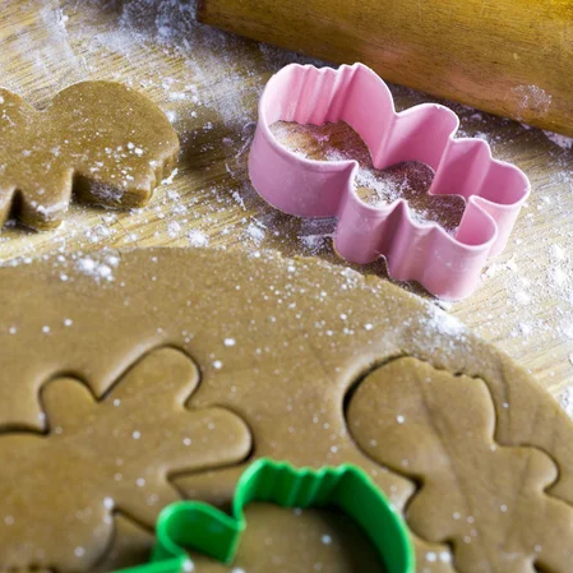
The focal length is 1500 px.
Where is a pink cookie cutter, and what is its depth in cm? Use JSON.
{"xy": [387, 151], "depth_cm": 41.1}
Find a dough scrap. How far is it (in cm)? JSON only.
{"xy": [35, 156], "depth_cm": 38.8}
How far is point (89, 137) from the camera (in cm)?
39.5
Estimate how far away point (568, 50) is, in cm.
40.7
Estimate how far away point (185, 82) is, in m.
0.428
